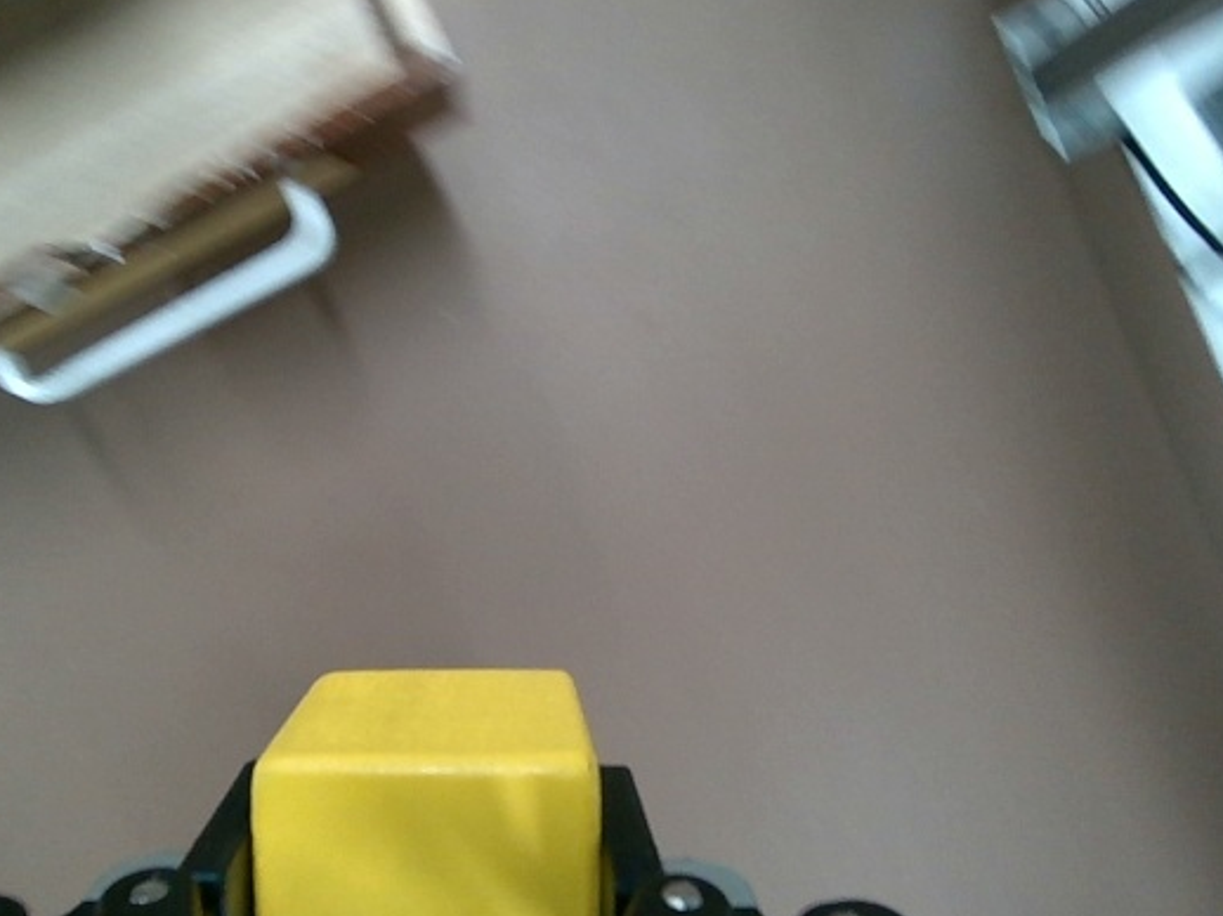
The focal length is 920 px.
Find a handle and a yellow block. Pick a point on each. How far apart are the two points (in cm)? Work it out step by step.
Handle: at (305, 249), depth ≈ 41.6 cm
Yellow block: at (428, 810), depth ≈ 12.7 cm
Difference across the image ≈ 17.2 cm
Depth difference = 41.6 - 12.7 = 28.9 cm
Total distance = sqrt(difference across the image^2 + depth difference^2) = sqrt(17.2^2 + 28.9^2) = 33.6 cm
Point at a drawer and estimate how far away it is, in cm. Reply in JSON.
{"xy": [64, 123], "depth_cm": 44.7}
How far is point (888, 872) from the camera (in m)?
0.578
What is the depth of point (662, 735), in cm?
57.5
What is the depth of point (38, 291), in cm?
38.7
